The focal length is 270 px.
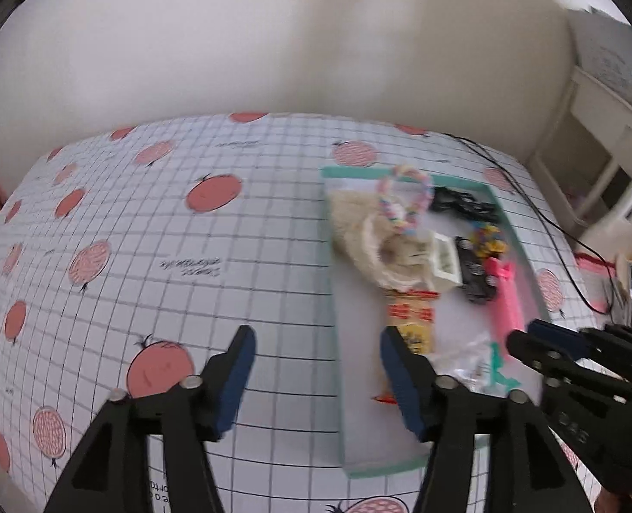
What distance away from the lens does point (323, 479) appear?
0.471 ft

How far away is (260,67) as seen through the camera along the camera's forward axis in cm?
39.5

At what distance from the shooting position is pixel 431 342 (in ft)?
0.60

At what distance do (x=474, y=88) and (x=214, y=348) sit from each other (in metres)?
0.60

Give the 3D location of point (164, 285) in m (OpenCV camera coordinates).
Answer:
(-0.146, 0.027, 0.225)

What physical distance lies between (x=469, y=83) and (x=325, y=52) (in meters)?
0.28

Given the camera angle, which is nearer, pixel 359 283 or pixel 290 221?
pixel 359 283

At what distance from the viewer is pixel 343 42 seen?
35.1 cm

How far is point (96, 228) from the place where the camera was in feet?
0.85

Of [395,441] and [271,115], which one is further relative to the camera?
[271,115]

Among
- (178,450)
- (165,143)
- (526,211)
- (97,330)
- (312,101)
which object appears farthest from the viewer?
(312,101)

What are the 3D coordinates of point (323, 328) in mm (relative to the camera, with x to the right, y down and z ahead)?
(6, 59, 213)

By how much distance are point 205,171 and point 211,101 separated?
250 millimetres

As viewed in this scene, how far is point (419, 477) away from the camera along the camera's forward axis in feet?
0.47

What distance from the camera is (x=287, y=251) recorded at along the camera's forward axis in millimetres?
254

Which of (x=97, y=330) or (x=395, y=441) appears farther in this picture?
(x=97, y=330)

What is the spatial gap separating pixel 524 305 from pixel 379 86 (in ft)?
1.43

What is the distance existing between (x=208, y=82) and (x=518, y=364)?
0.65 metres

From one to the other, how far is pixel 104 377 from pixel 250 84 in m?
0.52

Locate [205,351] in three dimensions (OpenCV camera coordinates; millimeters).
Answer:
(-91, 78, 195)

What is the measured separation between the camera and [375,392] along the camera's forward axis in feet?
0.60

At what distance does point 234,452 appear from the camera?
15.1 centimetres

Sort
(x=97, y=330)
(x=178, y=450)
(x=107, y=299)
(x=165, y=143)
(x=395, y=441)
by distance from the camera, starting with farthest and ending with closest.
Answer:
1. (x=165, y=143)
2. (x=107, y=299)
3. (x=97, y=330)
4. (x=395, y=441)
5. (x=178, y=450)
